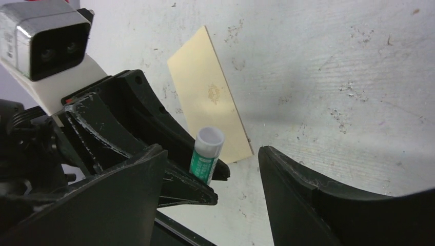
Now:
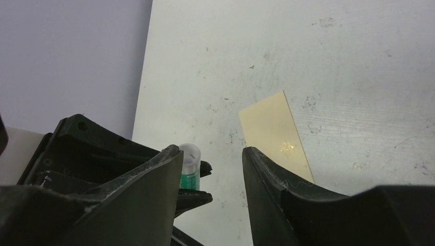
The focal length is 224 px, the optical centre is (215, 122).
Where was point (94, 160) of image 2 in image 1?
moved
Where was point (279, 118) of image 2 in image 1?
[205, 59]
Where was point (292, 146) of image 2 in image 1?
[219, 90]
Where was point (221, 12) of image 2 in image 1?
out of view
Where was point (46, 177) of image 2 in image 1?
moved
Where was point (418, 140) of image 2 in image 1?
[343, 55]
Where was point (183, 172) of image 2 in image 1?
moved
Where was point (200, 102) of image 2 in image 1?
[134, 58]
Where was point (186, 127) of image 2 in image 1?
hidden
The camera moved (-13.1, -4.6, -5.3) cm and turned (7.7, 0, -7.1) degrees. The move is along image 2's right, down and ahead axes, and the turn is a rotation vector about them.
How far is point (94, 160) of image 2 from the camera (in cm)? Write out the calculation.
Same point in image 1: it moved, so can't triangulate
Depth by eye: about 17.9 cm
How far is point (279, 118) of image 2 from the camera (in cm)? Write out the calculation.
Same point in image 1: (205, 59)
Lens distortion: small
With the camera's turn undone = (205, 59) rotated by (-7.7, 0, 7.1) degrees = (211, 90)
Parallax in x = 211 - 279 = -68 px
Pixels from centre = 211 - 215 = -4 px
Depth = (focal length * move right - pixels from centre * move ahead) / parallax = (224 * (-13.1) - (-4) * (-5.3)) / (-68) = (-2934.4 - 21.2) / (-68) = -2955.6 / (-68) = 43.5 cm
